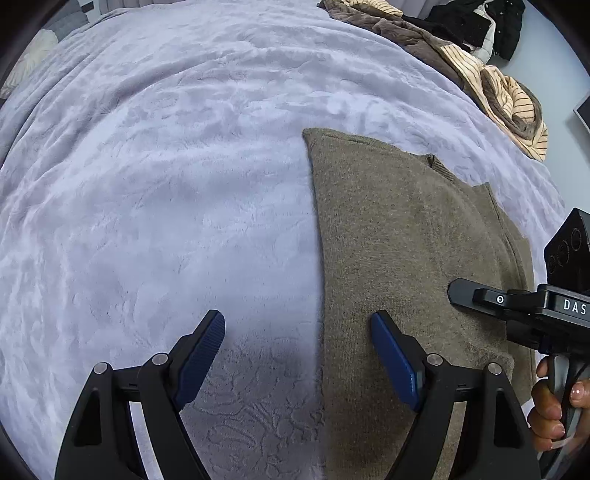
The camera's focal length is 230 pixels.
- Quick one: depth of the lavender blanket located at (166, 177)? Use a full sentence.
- The lavender blanket located at (166, 177) has a depth from the camera of 6.4 in.
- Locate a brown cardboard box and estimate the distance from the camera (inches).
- No brown cardboard box in view, so I can't say.
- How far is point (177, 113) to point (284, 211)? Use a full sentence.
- The 3D distance between point (177, 113) and point (284, 211) comes to 6.3 in.
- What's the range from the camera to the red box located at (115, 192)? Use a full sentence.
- I don't see any red box in this image.
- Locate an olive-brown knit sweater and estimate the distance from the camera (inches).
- (402, 236), 6.0 in
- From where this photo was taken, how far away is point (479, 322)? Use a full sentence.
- Seen from the camera, point (479, 322) lies at a depth of 5.3 in.
